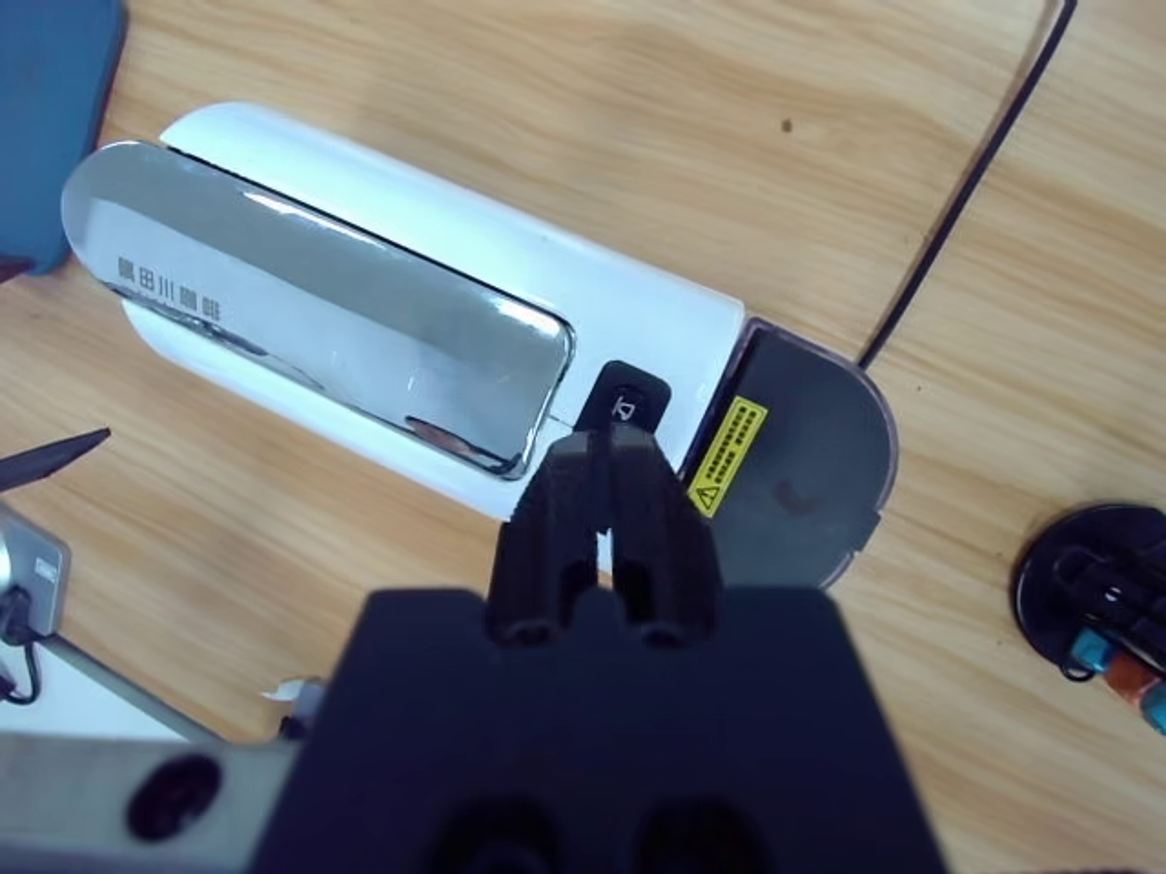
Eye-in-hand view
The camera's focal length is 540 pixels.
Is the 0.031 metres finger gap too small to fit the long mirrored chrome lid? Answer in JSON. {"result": true}
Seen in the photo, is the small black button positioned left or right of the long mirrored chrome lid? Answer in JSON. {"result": "right"}
